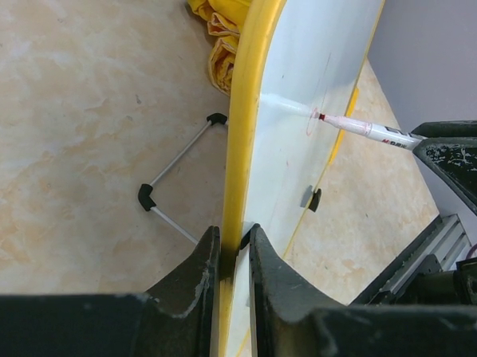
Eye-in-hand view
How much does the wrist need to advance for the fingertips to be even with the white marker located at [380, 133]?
3.3 in.
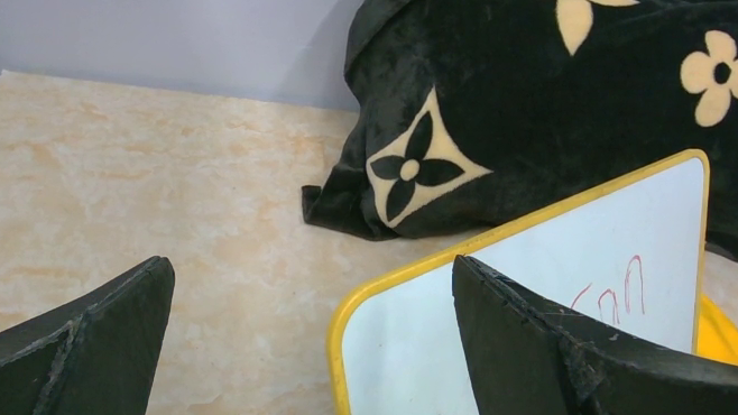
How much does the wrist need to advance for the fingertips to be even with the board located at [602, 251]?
3.8 in.
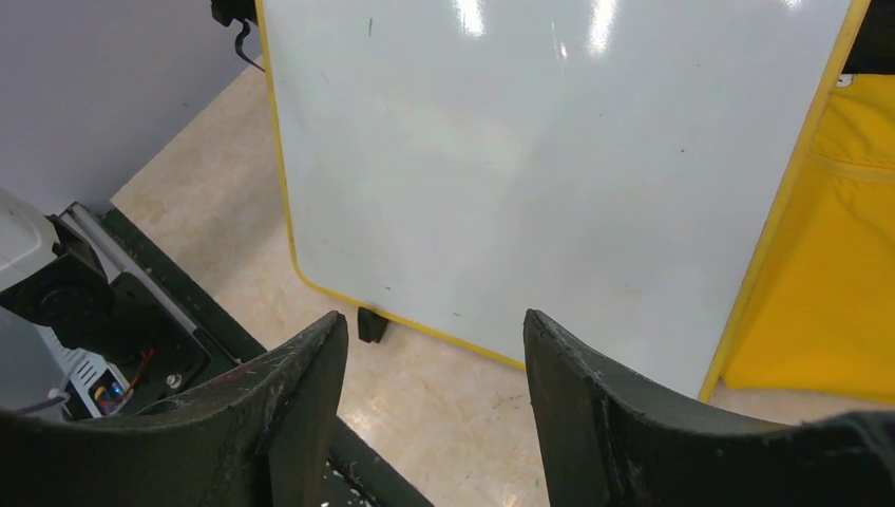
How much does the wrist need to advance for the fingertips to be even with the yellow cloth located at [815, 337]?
2.5 in.
